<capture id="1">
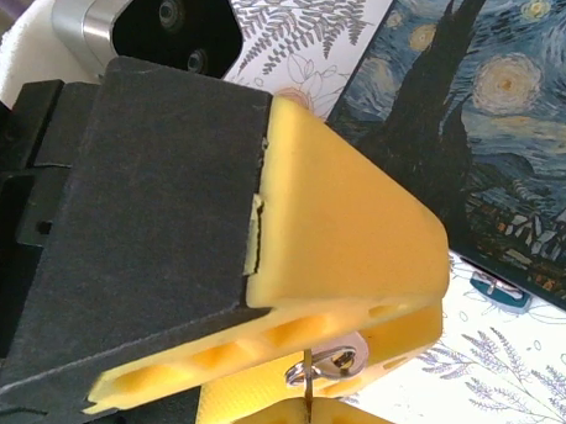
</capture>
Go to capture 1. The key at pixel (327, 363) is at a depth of 9.3 centimeters.
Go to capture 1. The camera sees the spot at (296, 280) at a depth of 6.3 centimeters.
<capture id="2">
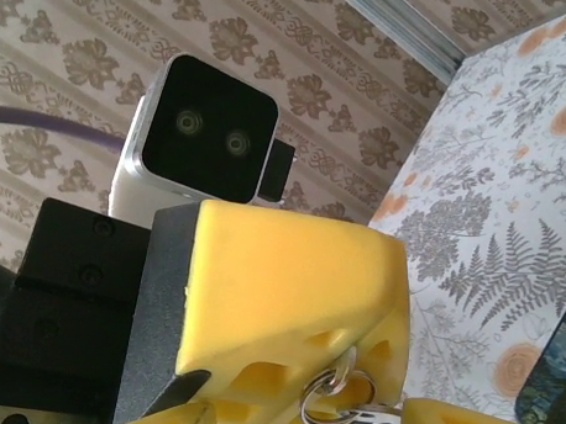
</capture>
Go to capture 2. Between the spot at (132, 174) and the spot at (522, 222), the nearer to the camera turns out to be the spot at (132, 174).
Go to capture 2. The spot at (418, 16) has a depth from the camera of 74.2 centimeters.
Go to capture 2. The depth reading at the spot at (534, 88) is 49.8 centimeters.
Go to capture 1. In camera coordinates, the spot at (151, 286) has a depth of 6.3 centimeters.
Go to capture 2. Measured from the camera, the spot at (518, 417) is 21.1 centimeters away.
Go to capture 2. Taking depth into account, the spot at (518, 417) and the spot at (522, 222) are 22.7 centimeters apart.
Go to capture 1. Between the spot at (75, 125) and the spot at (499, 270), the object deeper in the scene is the spot at (499, 270).
